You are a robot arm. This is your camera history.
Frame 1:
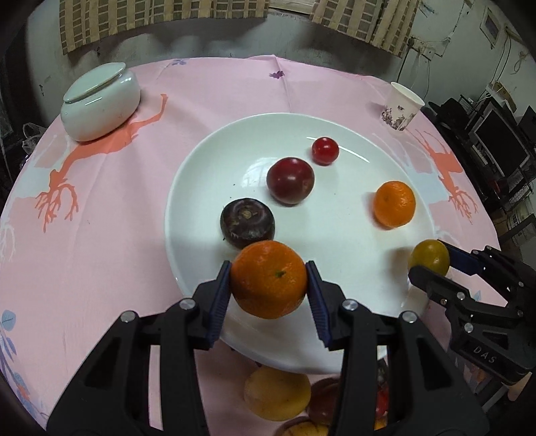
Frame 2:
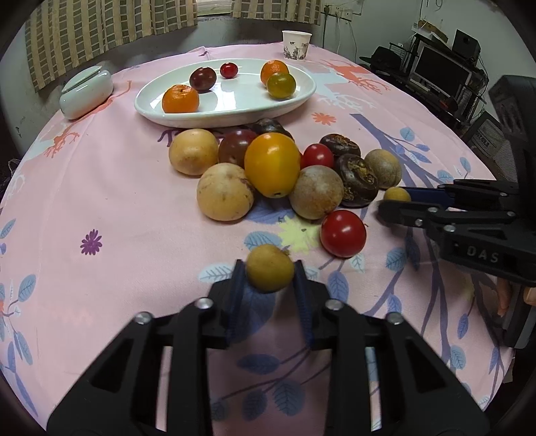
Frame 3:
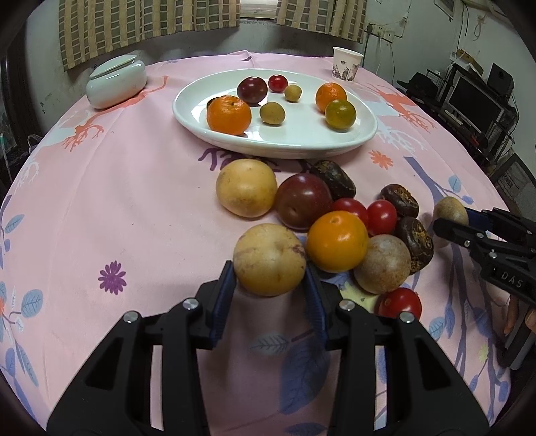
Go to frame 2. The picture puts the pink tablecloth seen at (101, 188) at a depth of 16 cm.
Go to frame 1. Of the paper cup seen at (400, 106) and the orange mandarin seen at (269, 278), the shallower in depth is the orange mandarin.
